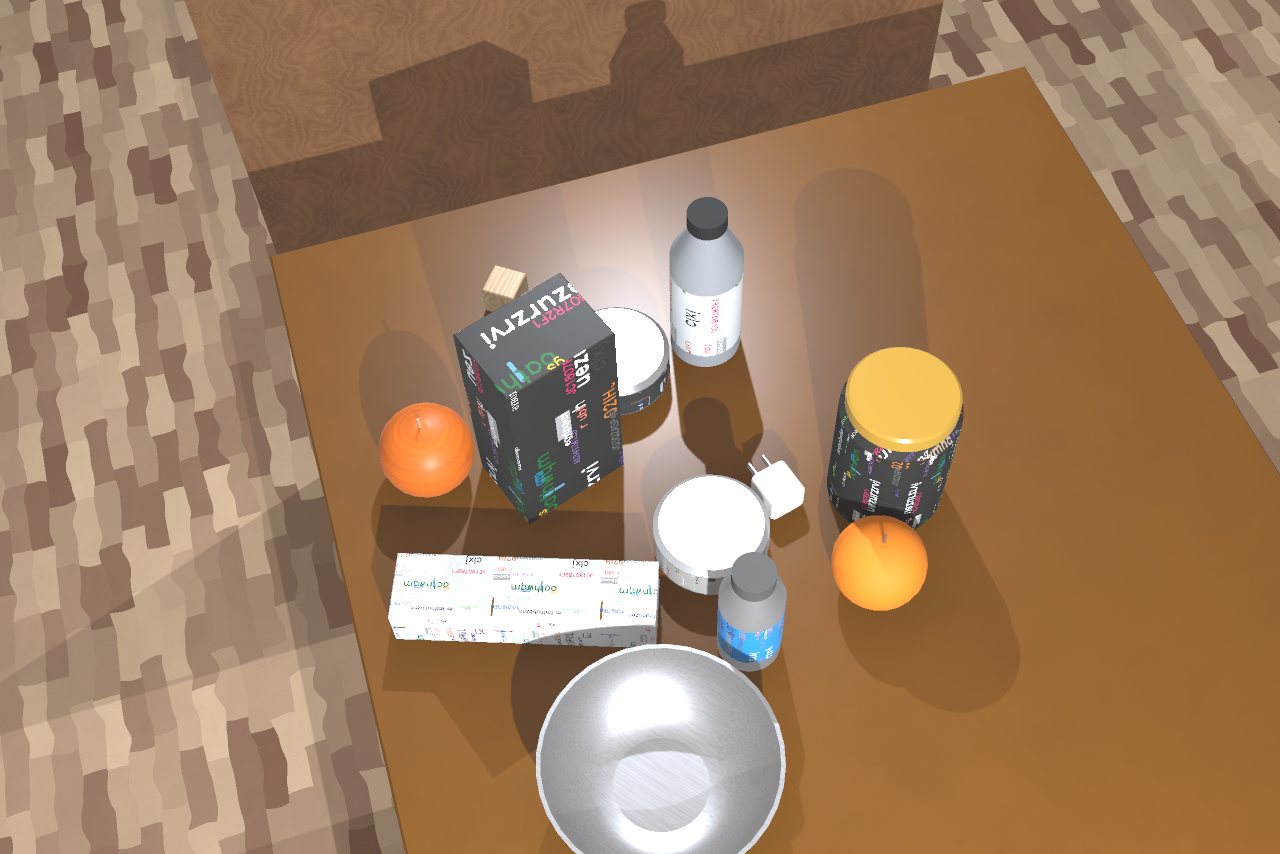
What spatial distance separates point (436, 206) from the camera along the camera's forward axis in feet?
5.113

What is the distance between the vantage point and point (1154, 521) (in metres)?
1.122

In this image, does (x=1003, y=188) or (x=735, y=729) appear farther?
(x=1003, y=188)

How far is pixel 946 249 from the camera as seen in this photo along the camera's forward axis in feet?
4.144

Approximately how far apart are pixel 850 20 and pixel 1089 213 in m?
0.370

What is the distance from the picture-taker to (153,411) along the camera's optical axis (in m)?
1.965

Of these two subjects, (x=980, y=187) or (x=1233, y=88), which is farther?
(x=1233, y=88)

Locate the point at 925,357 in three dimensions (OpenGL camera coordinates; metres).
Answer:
(0.198, 0.048, -1.047)

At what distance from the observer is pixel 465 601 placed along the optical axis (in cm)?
106.0

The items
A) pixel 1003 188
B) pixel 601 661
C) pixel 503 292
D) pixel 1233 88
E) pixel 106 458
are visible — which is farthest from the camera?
pixel 1233 88

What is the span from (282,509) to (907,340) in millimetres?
954

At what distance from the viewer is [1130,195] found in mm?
2114

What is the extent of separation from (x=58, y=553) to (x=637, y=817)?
111.2 centimetres

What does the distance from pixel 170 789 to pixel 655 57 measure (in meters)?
0.963

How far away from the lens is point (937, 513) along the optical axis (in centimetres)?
113.0

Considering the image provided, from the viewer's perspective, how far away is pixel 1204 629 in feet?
3.526

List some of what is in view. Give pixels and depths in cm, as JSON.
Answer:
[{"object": "bowl", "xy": [660, 756], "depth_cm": 103.1}, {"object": "cube", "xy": [503, 287], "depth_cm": 121.9}]

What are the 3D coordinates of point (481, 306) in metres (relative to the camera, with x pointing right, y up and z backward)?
(-0.130, 0.099, -1.244)
